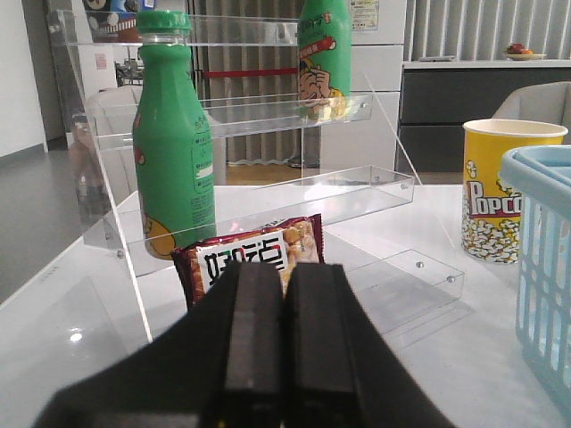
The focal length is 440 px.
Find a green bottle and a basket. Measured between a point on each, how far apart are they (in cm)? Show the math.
Green bottle: pixel (174, 152), depth ≈ 35.9 cm
Basket: pixel (543, 259), depth ≈ 35.1 cm
Offset across the image ≈ 30.8 cm
Depth offset = 35.9 - 35.1 = 0.8 cm
Total distance = sqrt(offset across the image^2 + depth offset^2) = sqrt(30.8^2 + 0.8^2) = 30.8 cm
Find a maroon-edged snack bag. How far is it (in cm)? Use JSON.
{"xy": [257, 252], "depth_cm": 37.1}
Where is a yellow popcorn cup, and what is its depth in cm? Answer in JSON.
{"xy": [501, 191], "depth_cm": 54.9}
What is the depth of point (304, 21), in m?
0.514
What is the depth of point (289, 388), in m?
0.073
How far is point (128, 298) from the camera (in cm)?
51.9
